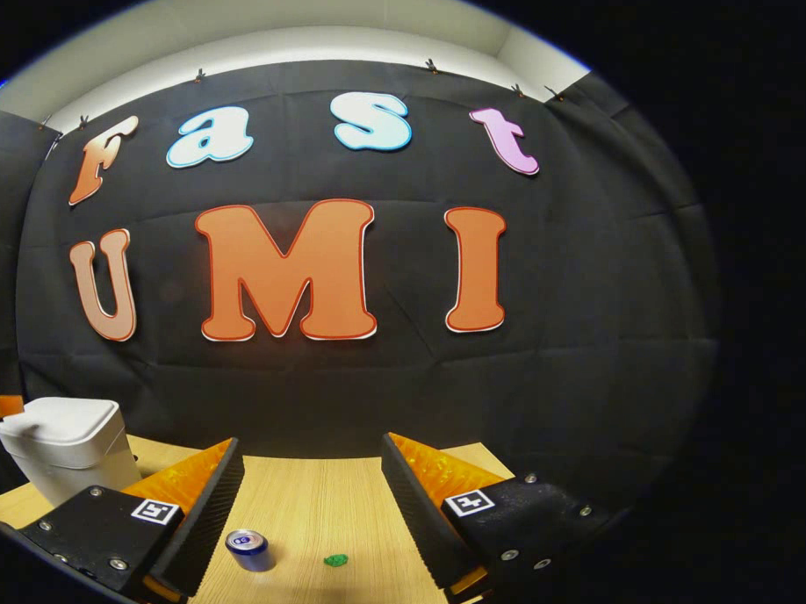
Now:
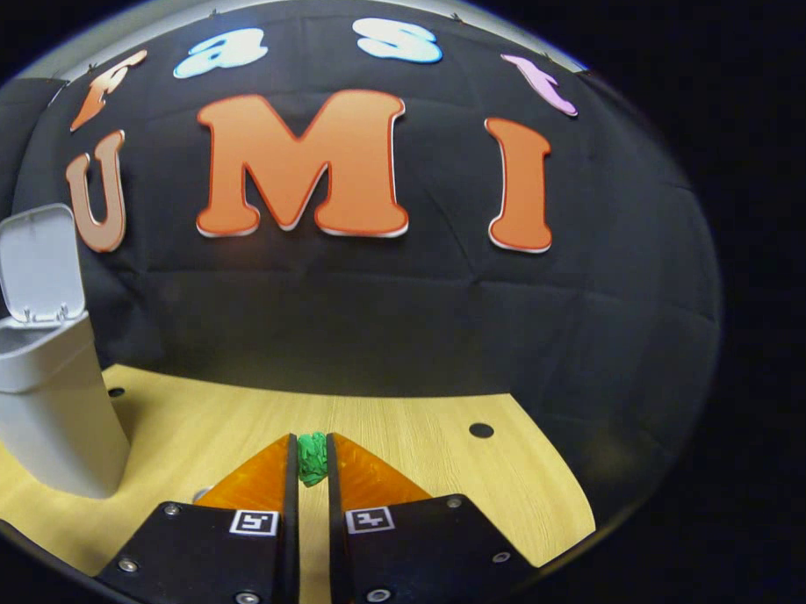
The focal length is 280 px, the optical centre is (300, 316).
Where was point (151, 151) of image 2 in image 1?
[154, 250]
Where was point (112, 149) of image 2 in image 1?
[119, 248]
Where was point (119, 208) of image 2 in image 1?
[129, 306]
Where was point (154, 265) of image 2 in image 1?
[163, 359]
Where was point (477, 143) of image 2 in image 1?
[436, 240]
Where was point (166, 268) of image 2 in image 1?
[174, 360]
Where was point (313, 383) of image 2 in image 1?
[306, 451]
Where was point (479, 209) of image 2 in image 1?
[437, 303]
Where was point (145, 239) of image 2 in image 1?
[153, 335]
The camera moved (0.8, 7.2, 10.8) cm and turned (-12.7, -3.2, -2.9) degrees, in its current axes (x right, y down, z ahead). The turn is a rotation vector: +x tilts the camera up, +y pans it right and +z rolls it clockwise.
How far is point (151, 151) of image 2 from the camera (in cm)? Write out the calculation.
Same point in image 1: (154, 250)
Lens distortion: too large to triangulate
Depth ≈ 39.3 cm
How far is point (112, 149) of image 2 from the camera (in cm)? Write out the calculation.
Same point in image 1: (119, 248)
Lens distortion: too large to triangulate
Depth ≈ 38.3 cm
